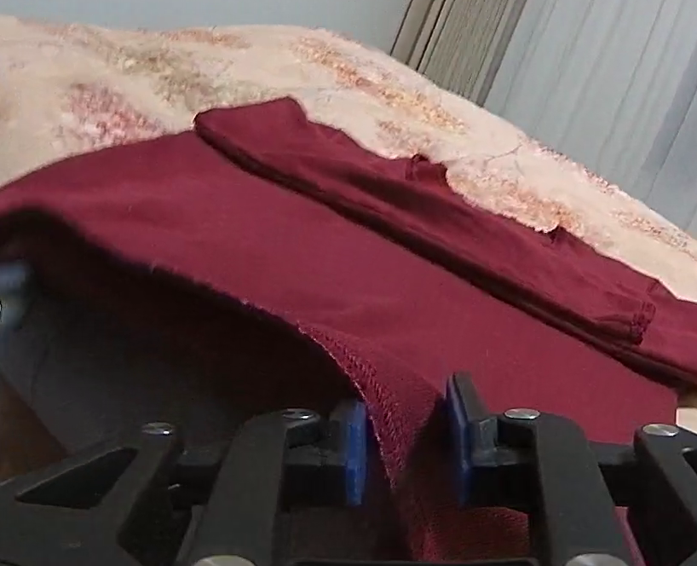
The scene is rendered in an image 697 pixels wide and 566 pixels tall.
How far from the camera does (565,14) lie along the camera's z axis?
2599 millimetres

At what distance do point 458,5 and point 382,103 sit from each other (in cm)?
228.8

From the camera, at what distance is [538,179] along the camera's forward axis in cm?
79.5

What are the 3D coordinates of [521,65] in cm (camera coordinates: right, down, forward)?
(78.7, -100.2, 274.8)

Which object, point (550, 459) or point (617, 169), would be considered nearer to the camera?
point (550, 459)

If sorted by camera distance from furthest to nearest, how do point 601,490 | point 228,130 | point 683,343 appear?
point 228,130 > point 683,343 > point 601,490

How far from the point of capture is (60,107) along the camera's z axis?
16.38 inches

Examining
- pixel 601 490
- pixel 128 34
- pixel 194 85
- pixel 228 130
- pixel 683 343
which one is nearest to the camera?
pixel 601 490

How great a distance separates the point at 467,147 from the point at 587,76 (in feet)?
7.035

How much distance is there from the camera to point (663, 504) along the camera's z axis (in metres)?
0.073

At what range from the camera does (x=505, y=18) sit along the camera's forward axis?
270.8cm

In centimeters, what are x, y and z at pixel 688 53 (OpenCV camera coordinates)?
(146.8, -98.6, 235.5)

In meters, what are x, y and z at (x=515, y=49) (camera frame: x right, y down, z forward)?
(0.762, -1.077, 2.746)

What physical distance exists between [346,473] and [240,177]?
1.197 ft

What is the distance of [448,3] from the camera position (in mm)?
2814

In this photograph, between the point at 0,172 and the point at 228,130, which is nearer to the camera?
the point at 0,172

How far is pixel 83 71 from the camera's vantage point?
1.757 ft

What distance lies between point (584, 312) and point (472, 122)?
57.2 centimetres

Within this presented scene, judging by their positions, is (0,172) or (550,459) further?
(0,172)

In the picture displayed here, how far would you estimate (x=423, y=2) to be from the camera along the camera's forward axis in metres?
2.872

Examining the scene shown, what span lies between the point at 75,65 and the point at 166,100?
11.0 cm

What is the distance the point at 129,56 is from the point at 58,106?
0.873ft

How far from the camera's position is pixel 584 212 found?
0.740 m
